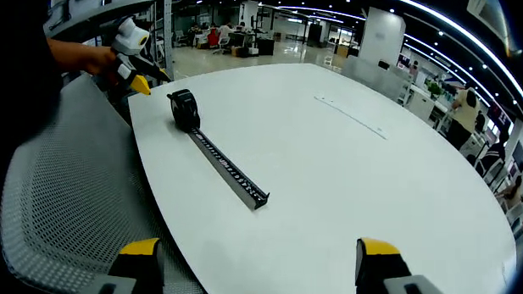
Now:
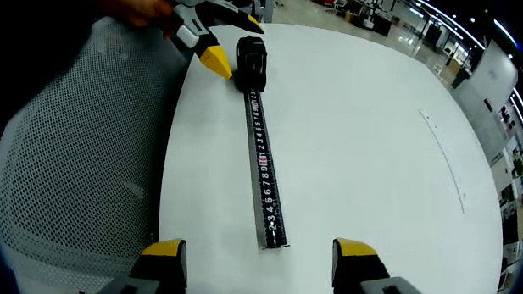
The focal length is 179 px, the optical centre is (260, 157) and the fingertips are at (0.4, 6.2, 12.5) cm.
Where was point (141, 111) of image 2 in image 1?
[114, 151]
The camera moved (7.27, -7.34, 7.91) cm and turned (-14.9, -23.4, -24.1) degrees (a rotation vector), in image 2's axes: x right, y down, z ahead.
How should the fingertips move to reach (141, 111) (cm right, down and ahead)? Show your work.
In image 1: (114, 151)
Lens distortion: too large to triangulate
Estimated depth ≈ 22.7 cm
Right of the camera ≈ -18.4 cm
Down from the camera ≈ -7.2 cm
From the fingertips = (right, down, depth) - fingertips = (-18.4, -7.2, 22.7) - (0.4, 6.2, 12.5) = (-18.8, -13.4, 10.2) cm
Would closing now pinch that exact spot? no
